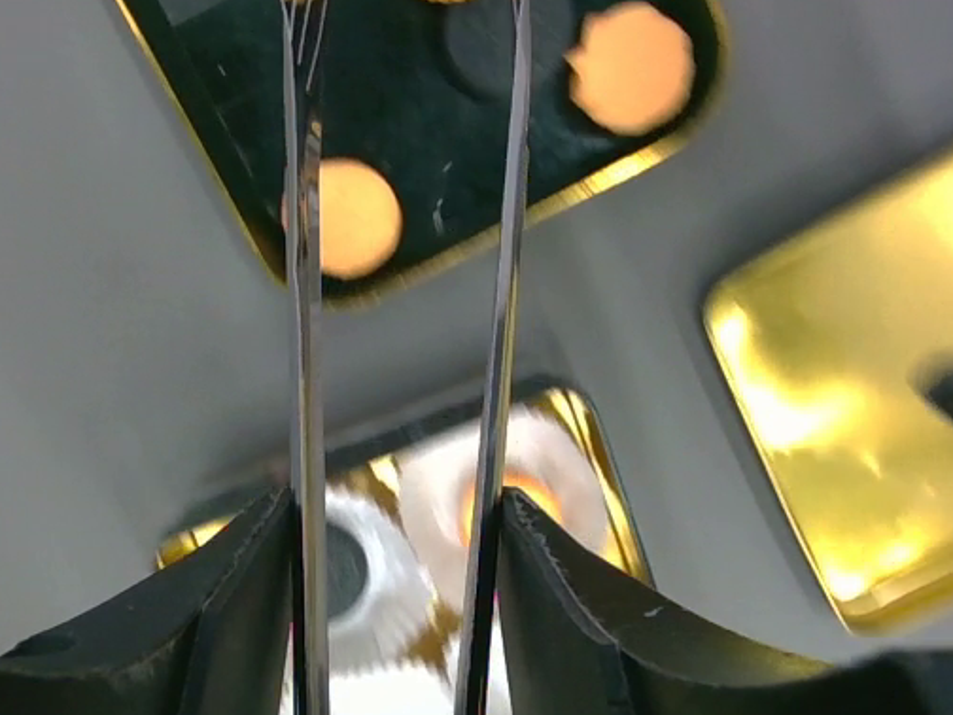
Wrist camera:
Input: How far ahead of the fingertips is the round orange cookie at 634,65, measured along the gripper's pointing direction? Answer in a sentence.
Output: In the gripper's forward direction, the gap from the tips to the round orange cookie at 634,65 measures 178 millimetres.
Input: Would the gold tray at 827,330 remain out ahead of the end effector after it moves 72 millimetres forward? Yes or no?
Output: yes
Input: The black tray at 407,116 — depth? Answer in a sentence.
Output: The camera sees the black tray at 407,116 at a depth of 278 millimetres.
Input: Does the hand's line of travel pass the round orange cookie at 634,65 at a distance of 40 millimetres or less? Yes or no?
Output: no
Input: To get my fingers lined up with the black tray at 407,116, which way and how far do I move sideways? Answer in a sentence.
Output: The off-center distance of the black tray at 407,116 from the gripper centerline is 4 millimetres to the right.
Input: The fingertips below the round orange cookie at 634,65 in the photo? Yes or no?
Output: Yes.
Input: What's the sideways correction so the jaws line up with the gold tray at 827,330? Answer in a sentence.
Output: Seen from the wrist camera, the gold tray at 827,330 is offset from the fingertips by 176 millimetres to the right.
